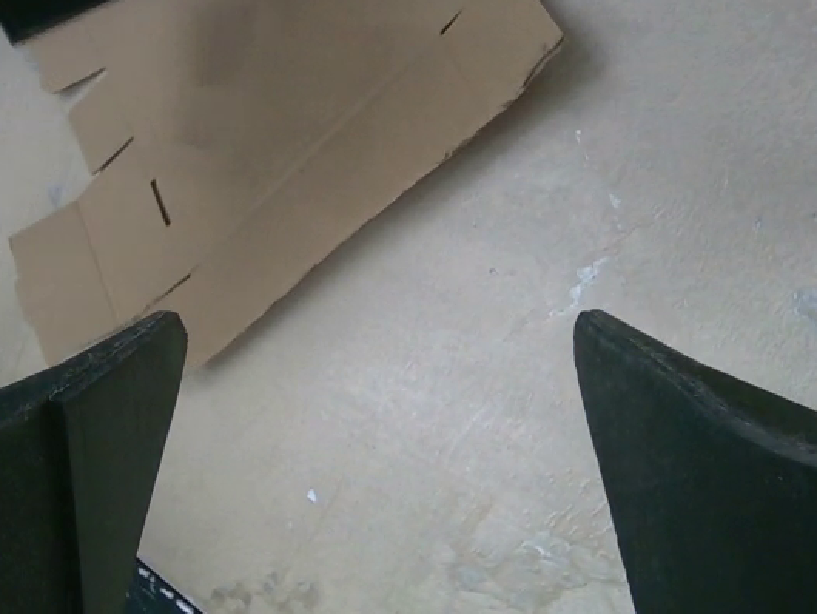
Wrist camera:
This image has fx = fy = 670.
From the camera, how far is the cardboard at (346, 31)?
A. 14.9 cm
B. 7.5 cm
C. 29.6 cm
C
I'm aiming for the cardboard: left or right from here?
A. right
B. left
B
